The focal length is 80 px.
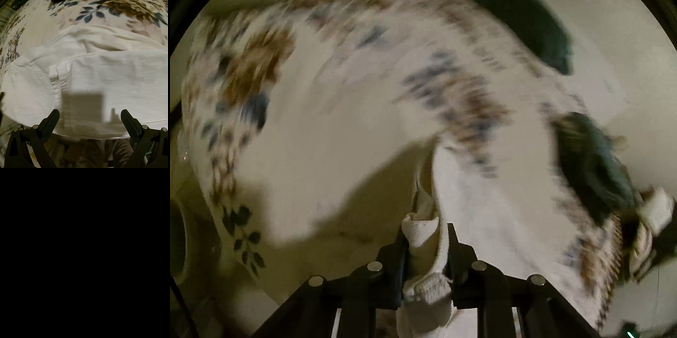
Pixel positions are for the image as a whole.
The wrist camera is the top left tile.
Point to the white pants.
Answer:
[103, 80]

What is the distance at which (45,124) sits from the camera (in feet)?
0.23

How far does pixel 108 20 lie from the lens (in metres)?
0.22

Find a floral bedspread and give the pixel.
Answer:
(94, 14)

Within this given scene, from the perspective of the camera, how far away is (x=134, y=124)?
0.06 m

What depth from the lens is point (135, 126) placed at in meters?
0.06

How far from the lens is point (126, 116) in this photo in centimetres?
8.1
